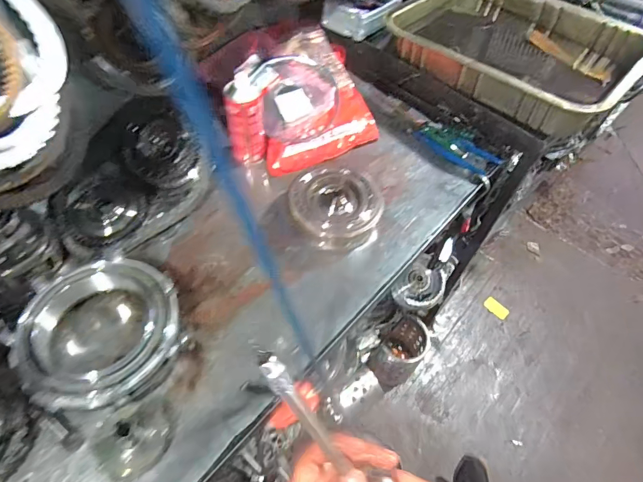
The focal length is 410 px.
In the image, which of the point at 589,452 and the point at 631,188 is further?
the point at 631,188

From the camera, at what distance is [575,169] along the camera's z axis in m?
2.06

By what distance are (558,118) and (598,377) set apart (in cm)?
108.9

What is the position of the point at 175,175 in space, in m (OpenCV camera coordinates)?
(-0.283, -0.126, 0.792)

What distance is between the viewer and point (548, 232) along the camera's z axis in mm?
1780

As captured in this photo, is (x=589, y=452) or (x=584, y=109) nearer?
(x=584, y=109)

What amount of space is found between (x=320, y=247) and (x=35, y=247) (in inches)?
19.07

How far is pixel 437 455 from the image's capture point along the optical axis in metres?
1.33

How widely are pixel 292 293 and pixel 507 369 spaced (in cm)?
109.0

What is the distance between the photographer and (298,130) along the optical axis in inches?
35.09

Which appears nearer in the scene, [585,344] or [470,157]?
[470,157]

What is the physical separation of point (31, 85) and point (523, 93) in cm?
79.3

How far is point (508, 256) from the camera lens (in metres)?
1.71

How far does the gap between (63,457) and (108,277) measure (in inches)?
10.02

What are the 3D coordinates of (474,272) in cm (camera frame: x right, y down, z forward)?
(62.4, 13.0, 166.8)

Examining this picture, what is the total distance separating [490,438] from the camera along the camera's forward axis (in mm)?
1351

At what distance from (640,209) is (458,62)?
1483 mm

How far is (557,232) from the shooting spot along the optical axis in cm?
178.4

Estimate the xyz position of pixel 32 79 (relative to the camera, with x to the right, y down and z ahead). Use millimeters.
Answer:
(-329, -184, 466)

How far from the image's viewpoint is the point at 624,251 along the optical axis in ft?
5.59

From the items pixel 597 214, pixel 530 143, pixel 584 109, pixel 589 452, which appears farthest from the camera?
pixel 597 214

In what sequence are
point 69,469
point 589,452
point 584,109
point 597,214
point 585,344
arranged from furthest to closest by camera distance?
1. point 597,214
2. point 585,344
3. point 589,452
4. point 584,109
5. point 69,469

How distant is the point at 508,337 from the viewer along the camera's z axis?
1.52 m
